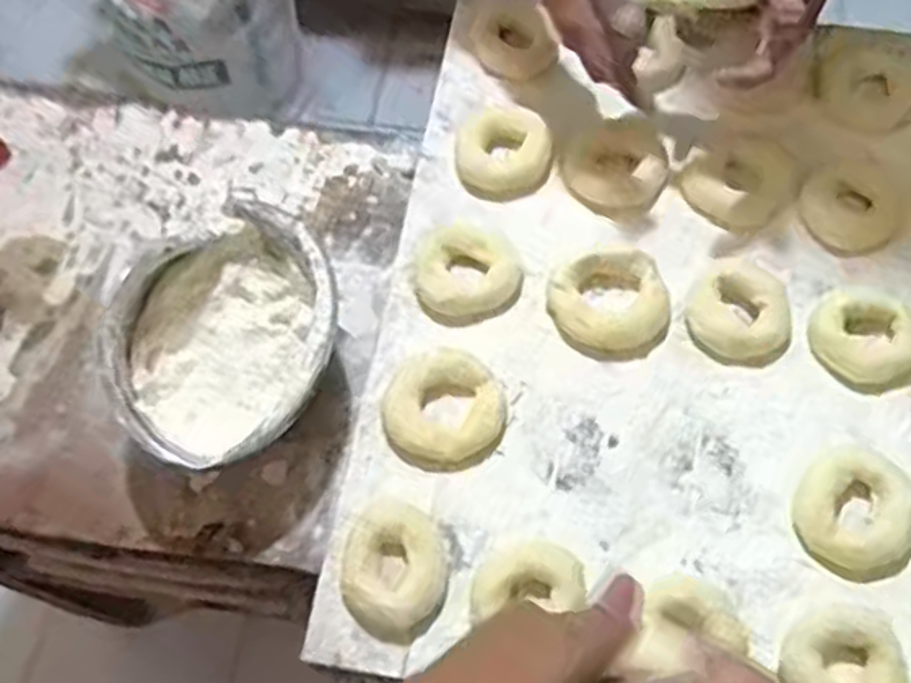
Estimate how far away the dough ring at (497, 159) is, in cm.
72.0
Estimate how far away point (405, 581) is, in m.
0.585
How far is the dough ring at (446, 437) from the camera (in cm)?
63.9
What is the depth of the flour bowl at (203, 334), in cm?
69.1
